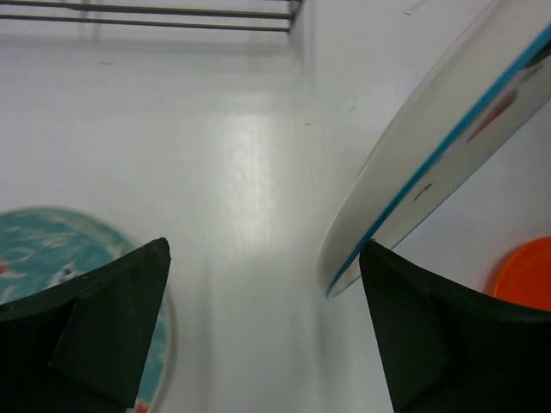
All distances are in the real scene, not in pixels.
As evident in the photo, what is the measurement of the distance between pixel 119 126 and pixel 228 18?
15.4 cm

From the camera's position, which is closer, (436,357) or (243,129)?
(436,357)

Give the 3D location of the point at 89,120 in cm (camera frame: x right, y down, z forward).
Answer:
(-17.7, -8.1, 31.4)

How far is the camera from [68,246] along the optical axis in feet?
0.925

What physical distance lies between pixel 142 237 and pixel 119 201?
0.040m

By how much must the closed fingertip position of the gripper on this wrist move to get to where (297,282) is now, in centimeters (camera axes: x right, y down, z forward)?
(2.3, 4.9, 15.3)

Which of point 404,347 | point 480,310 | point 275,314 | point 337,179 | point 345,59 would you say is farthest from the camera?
point 345,59

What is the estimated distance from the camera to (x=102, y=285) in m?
0.095

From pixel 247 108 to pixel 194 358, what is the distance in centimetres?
23.2

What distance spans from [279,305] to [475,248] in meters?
0.193

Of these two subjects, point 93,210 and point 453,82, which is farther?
point 93,210

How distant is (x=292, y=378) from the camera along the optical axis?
11.41 inches

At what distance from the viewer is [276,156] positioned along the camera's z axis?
0.320 metres

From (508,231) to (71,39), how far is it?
461mm

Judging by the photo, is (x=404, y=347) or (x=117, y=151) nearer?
(x=404, y=347)

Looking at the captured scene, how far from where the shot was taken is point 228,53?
334mm

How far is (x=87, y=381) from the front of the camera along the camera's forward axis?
0.285 feet

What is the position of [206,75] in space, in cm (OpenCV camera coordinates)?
(-7.1, -12.9, 32.9)

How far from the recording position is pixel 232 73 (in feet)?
1.087

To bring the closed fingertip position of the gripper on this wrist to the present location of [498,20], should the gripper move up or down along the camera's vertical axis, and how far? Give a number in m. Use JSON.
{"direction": "up", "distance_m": 0.062}

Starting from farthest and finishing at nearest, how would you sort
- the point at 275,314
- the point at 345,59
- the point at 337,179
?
the point at 345,59 → the point at 337,179 → the point at 275,314

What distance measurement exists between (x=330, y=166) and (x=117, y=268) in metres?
0.244

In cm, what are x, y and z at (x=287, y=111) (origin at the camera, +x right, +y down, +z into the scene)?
(0.8, -9.3, 32.8)

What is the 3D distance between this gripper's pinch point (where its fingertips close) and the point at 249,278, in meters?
0.159

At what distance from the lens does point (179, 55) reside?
1.082 ft

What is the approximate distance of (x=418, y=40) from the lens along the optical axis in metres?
0.349

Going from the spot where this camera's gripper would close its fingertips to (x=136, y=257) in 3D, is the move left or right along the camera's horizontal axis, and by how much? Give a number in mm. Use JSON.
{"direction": "left", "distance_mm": 44}
